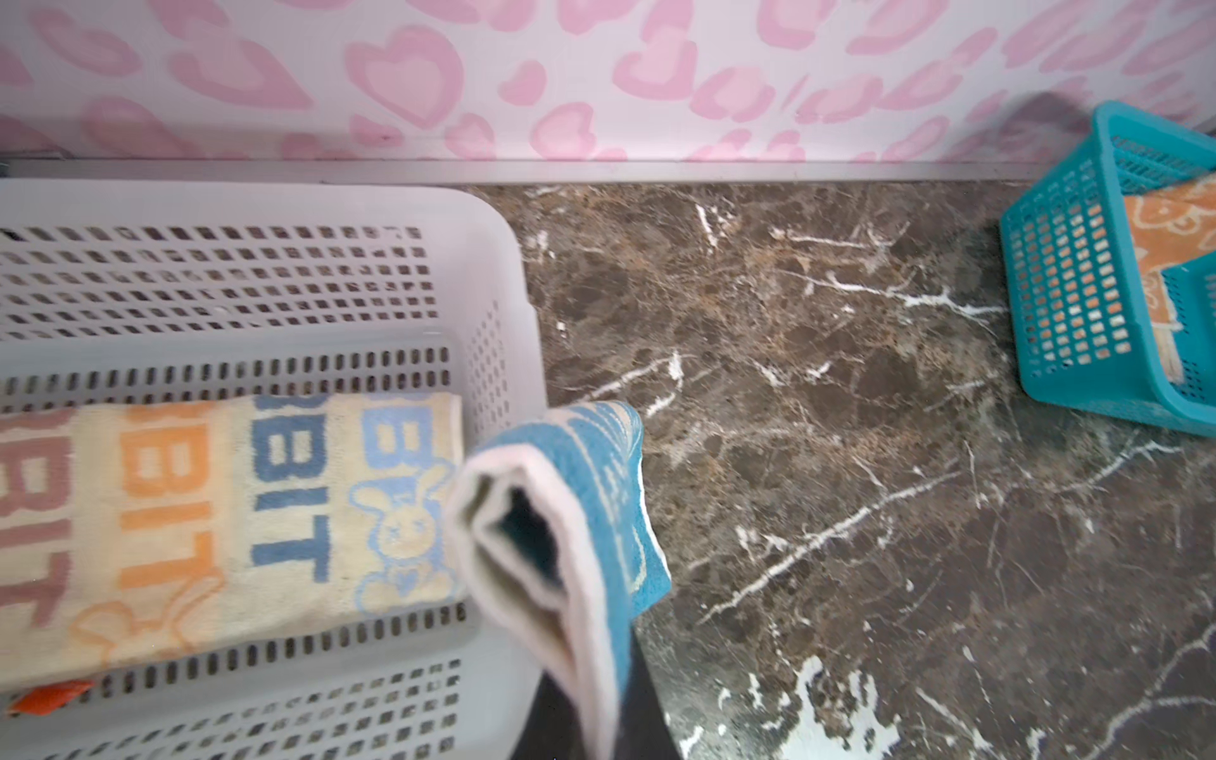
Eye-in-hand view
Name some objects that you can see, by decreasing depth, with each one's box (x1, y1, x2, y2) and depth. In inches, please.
1. white plastic basket: [0, 180, 545, 760], 8.7 in
2. cream towel: [0, 393, 462, 690], 8.7 in

